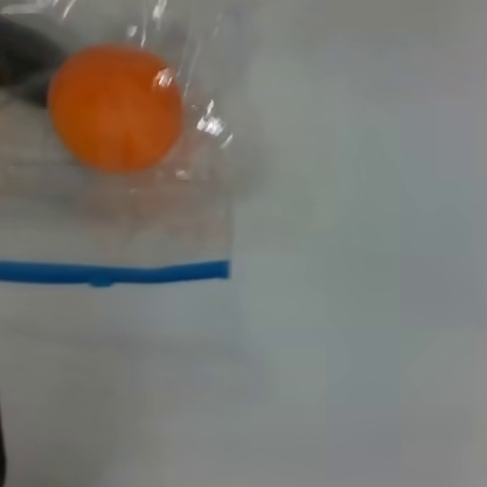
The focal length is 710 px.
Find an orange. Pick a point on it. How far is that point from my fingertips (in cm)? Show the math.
Where the fingertips would meet: pixel (268, 414), depth ≈ 12.0 cm
Orange: pixel (115, 109), depth ≈ 40.7 cm
Forward = object depth − fingertip depth = 40.7 − 12.0 = 28.7 cm
Right of the fingertips ≈ -8.2 cm
Down from the fingertips ≈ -10.3 cm
Straight-line distance = √(forward² + right² + down²) = √(28.7² + (-8.2)² + (-10.3)²) = 31.6 cm
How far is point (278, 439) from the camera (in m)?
0.399
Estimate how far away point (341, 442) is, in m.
0.393
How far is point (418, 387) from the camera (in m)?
0.394
